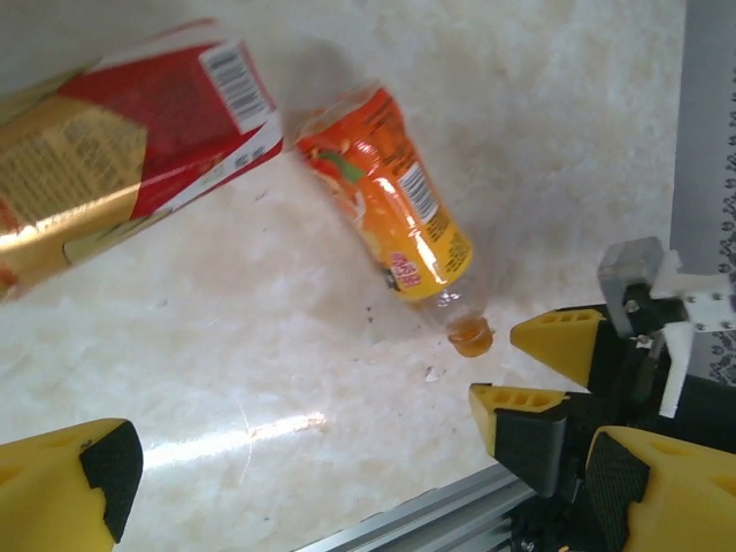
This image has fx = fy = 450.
[request] Is the spot at (702, 173) less than 0.4 m from the camera? Reply YES or NO.
[reply] NO
[request] what's the real distance the spot at (101, 438) to the spot at (704, 370)
[reply] about 0.811 m
[request] So how far away from us is the spot at (699, 461) in this picture?
[reply] about 0.074 m
[request] Estimate depth: the spot at (317, 345).
[reply] about 0.303 m
[request] Estimate the distance between the camera and the spot at (101, 438).
[reply] about 0.081 m
